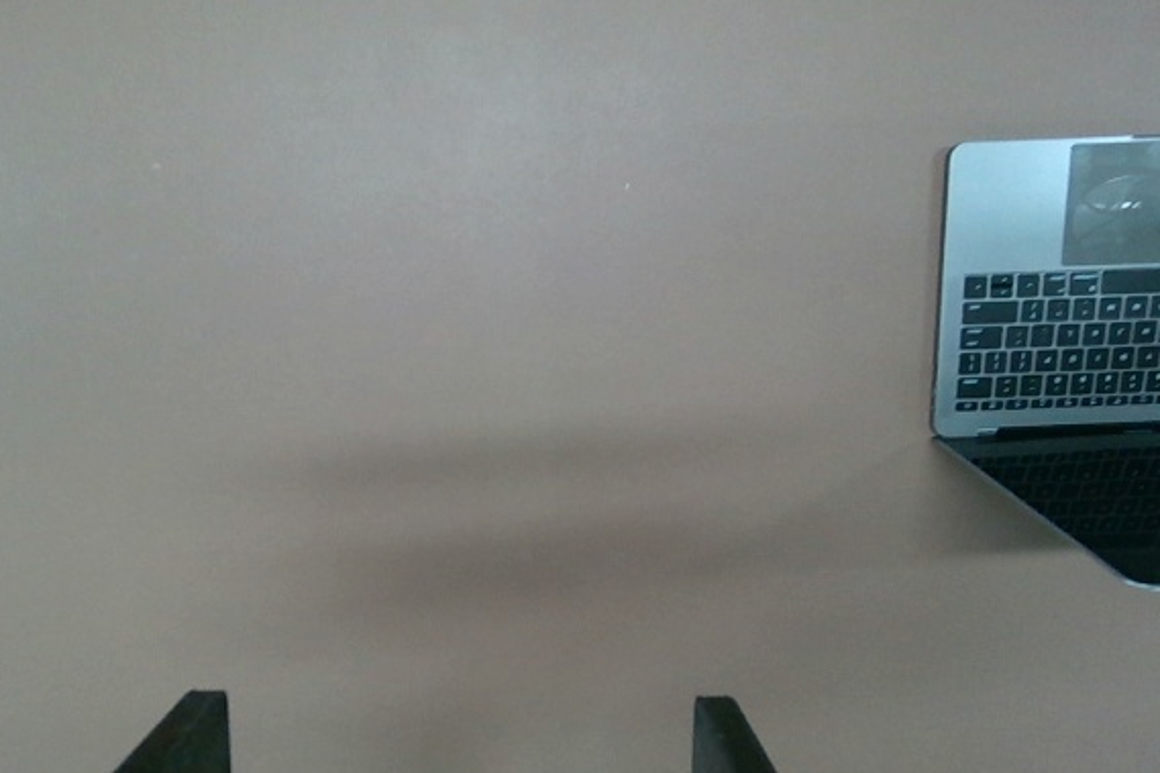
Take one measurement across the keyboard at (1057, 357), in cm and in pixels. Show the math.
True size ~ 10.1 cm
Edge pixels: (1054, 271), (1059, 408)
Size in the image = sqrt((1059 - 1054)**2 + (408 - 271)**2) = 137 px
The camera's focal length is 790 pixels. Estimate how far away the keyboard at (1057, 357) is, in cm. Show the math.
Distance from the camera = focal length * true size / size in the image = 790 * 10.1 / 137 = 58.2 cm
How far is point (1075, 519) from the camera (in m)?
0.467
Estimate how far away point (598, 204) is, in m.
0.557
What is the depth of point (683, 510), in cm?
60.0
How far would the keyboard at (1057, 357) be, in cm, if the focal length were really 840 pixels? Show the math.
Distance from the camera = focal length * true size / size in the image = 840 * 10.1 / 137 = 61.9 cm
